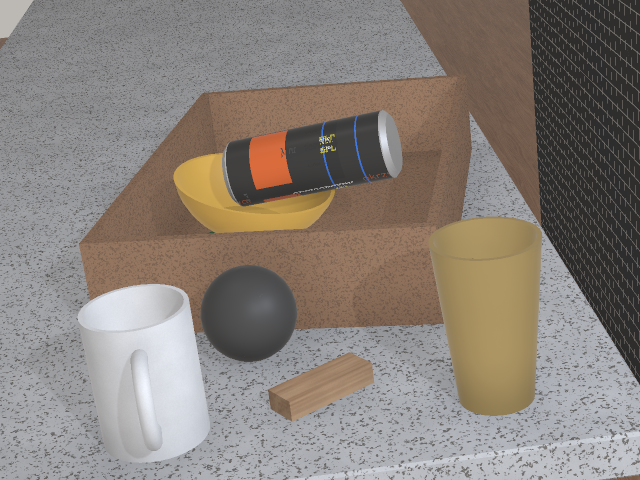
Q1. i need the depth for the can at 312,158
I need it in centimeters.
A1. 99.6 cm

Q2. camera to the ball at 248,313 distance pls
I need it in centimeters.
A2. 86.8 cm

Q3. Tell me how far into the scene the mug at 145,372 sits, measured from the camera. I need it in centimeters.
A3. 74.9 cm

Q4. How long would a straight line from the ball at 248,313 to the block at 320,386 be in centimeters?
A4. 7.5 cm

